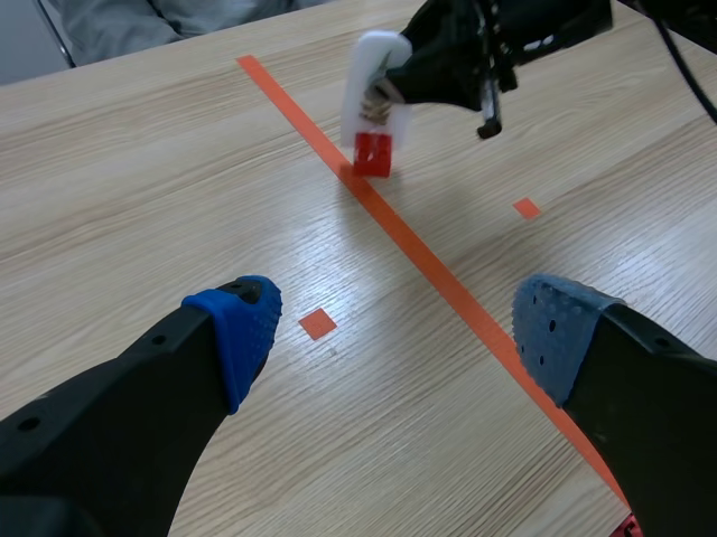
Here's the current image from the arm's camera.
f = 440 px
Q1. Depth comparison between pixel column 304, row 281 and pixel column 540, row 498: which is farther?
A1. My answer is pixel column 304, row 281.

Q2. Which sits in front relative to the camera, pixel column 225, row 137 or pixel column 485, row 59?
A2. Should be pixel column 485, row 59.

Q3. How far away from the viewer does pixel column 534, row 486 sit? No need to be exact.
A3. That's 268 millimeters.

